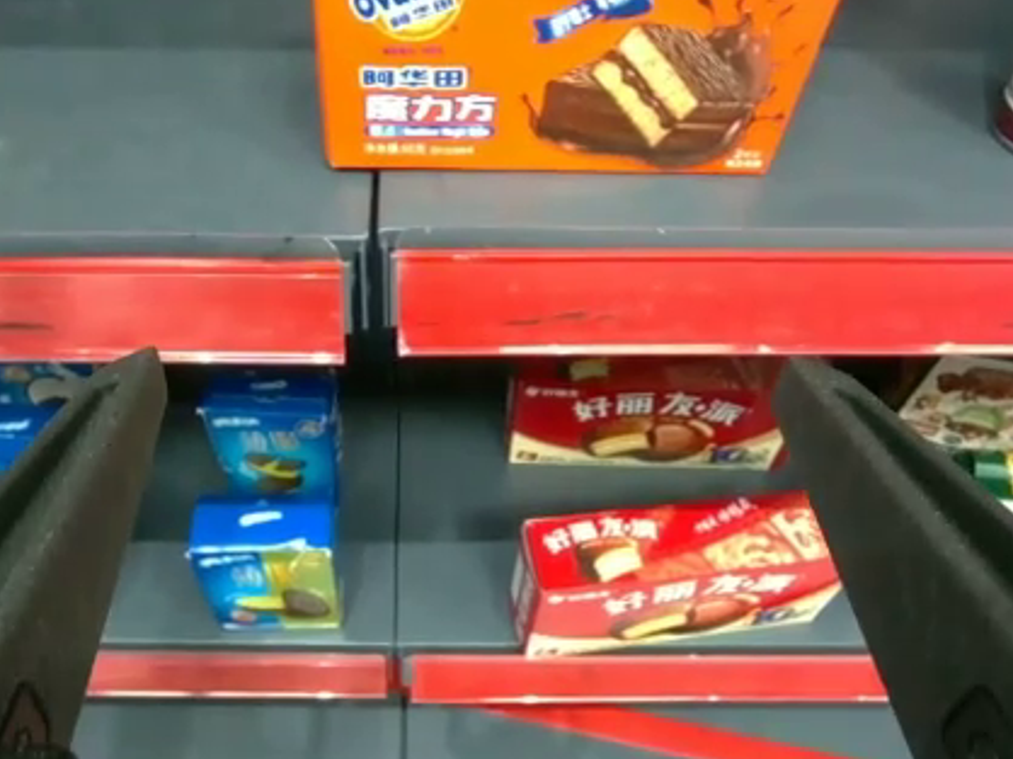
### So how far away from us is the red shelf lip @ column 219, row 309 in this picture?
29.4 centimetres from the camera.

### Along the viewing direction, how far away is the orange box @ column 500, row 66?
27.6 centimetres.

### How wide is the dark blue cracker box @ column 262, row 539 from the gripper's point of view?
Somewhere near 9.6 centimetres.

